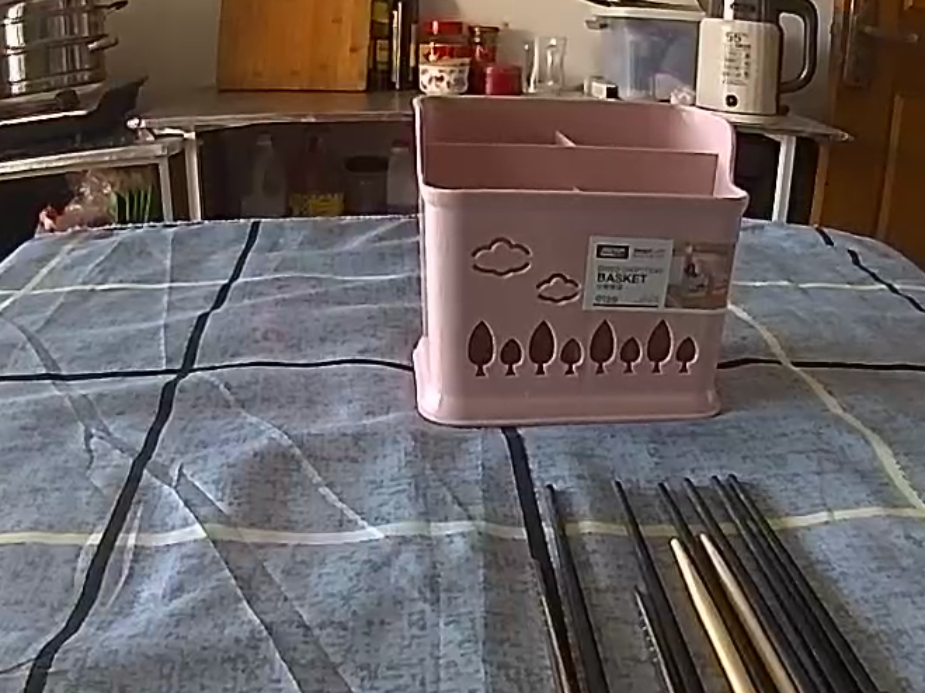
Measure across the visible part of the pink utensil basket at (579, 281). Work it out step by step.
Real size ≈ 14.1 cm
Edges: (422, 259), (733, 263)
Size in pixels = √((733 - 422)² + (263 - 259)²) = 311 px
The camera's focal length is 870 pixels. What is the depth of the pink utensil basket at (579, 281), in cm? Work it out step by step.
Depth = focal length × real size / size in pixels = 870 × 14.1 / 311 = 39.4 cm
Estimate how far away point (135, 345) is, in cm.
46.2
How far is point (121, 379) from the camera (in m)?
0.43
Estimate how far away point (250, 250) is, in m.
0.63
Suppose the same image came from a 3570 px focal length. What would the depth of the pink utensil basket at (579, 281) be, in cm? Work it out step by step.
Depth = focal length × real size / size in pixels = 3570 × 14.1 / 311 = 161.9 cm
